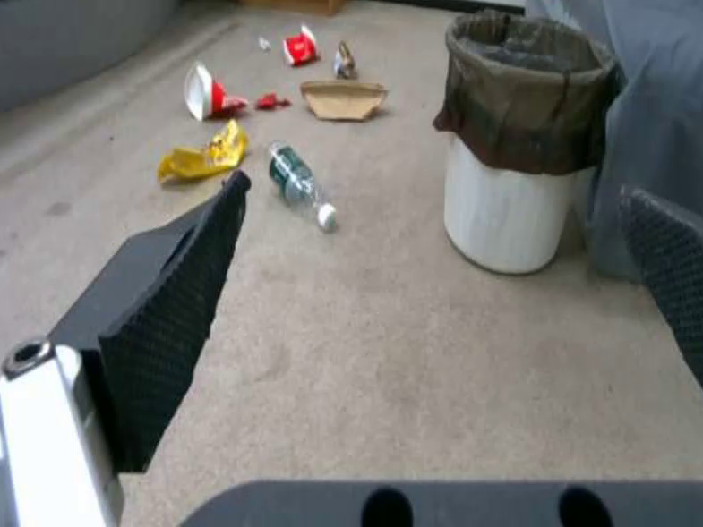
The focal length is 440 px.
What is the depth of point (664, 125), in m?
0.551
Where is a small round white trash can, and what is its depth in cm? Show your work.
Pixel: (506, 215)
Edges: (445, 193), (562, 231)
Size in the image = sqrt((562 - 445)**2 + (231 - 193)**2) = 123 px
Actual size ~ 18.8 cm
Depth = focal length * actual size / size in the image = 440 * 18.8 / 123 = 67.3 cm
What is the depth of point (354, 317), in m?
0.596
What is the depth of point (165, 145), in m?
0.902
